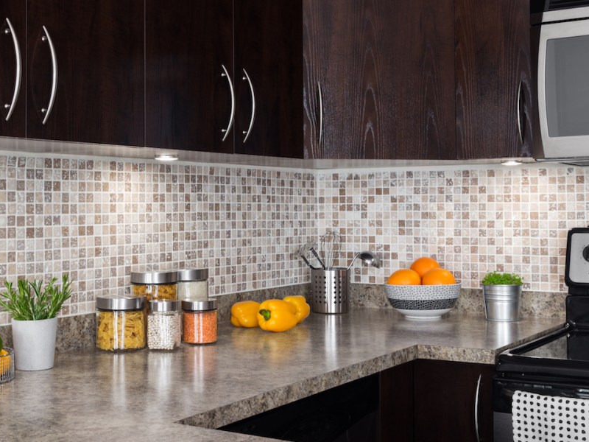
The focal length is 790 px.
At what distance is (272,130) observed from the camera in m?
2.47

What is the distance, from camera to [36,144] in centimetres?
186

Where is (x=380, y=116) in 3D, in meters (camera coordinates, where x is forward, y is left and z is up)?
(2.67, -0.29, 0.35)

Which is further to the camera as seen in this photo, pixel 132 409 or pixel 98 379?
pixel 98 379

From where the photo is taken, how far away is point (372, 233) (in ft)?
10.6

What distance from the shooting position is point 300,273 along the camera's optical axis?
3.28 metres

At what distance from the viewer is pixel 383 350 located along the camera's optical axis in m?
2.28

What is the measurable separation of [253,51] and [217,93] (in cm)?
23

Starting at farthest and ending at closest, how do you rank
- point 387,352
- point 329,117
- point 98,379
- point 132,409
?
point 329,117 > point 387,352 > point 98,379 > point 132,409

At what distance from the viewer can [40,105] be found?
5.66 feet

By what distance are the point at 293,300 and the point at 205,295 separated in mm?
352

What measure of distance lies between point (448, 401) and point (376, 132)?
902 millimetres

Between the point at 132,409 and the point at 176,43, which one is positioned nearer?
the point at 132,409

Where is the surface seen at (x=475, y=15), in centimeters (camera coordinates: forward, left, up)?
(264, -60, 67)

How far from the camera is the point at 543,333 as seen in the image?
104 inches

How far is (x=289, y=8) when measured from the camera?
259cm

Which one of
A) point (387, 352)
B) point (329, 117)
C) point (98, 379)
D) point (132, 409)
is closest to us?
point (132, 409)

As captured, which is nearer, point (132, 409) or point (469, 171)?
point (132, 409)

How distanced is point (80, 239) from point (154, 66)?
59 cm

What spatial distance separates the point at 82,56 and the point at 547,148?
1461 mm

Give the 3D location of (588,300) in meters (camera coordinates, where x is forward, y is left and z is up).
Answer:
(2.76, -1.01, -0.27)

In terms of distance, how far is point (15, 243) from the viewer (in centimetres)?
211

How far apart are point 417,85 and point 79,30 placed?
124 cm
